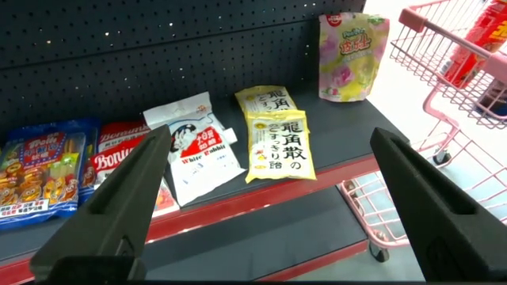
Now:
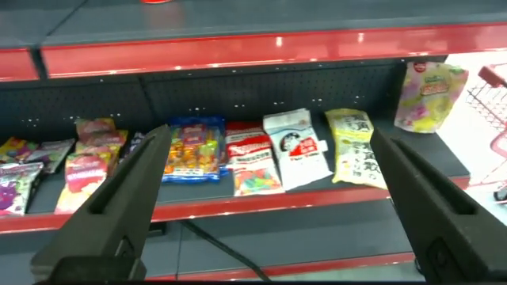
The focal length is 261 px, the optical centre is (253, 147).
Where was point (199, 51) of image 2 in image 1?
out of view
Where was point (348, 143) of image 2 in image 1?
[264, 127]
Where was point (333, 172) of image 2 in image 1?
[245, 169]
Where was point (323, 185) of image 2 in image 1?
[234, 189]
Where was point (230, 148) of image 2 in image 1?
[96, 160]
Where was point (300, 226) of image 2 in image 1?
[236, 237]
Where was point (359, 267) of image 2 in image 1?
[312, 270]
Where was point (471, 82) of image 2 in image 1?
[394, 32]
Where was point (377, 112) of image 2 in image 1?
[298, 85]
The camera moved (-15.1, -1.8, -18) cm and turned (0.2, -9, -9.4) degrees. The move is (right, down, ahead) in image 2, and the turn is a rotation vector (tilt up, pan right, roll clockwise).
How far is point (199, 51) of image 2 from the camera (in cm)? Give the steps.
In image 1: out of view, so can't triangulate
Depth ≈ 34.6 cm
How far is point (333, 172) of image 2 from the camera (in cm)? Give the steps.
In image 1: (245, 169)
Lens distortion: small
With the camera's turn undone = (245, 169) rotated by (-0.2, 9, 9.4) degrees = (282, 172)
Shift in x = 282 - 333 = -51 px
Pixels from centre = 282 - 253 = 29 px
Depth = (focal length · move right - pixels from centre · move ahead) / shift = (261 · (-15.1) - 29 · (-18)) / (-51) = (-3941.1 - (-522)) / (-51) = -3419.1 / (-51) = 67.0 cm
